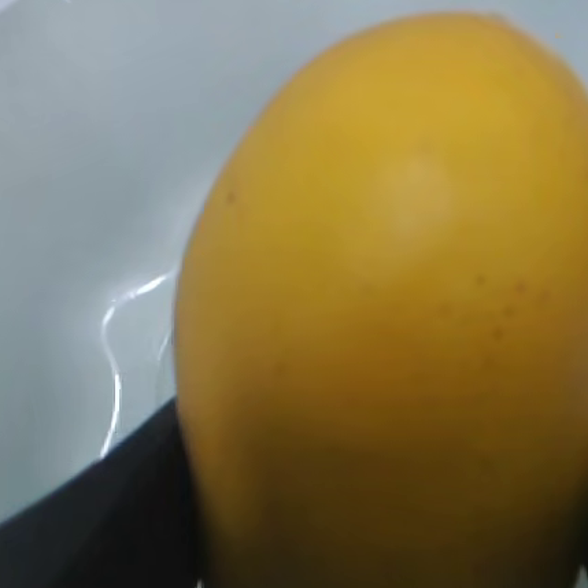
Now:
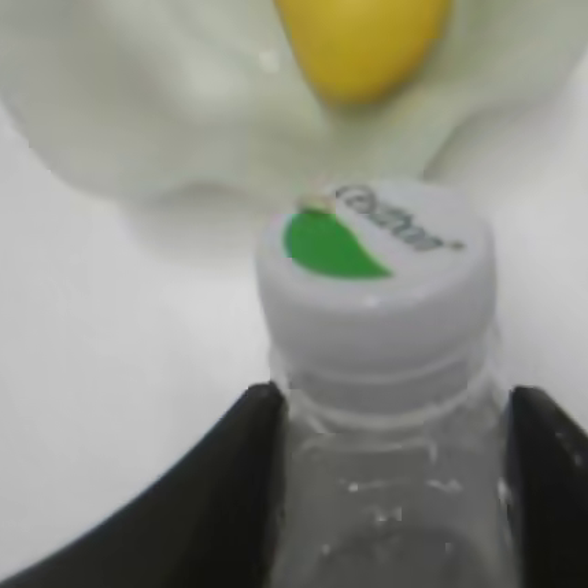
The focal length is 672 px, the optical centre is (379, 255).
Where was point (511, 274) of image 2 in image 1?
out of view
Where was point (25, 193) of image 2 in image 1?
out of view
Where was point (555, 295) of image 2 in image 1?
out of view
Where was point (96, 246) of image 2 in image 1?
out of view
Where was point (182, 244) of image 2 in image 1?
out of view
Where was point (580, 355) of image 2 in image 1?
out of view
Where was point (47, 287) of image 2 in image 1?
out of view
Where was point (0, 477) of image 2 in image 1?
out of view
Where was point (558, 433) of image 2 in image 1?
on the gripper
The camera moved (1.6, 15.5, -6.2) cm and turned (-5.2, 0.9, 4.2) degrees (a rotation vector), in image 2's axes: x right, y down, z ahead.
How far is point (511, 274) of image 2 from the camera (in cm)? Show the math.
Same point in image 1: out of view, so can't triangulate
Depth ≈ 22.1 cm
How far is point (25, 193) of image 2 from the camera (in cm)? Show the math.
Same point in image 1: out of view, so can't triangulate
Depth ≈ 21.9 cm
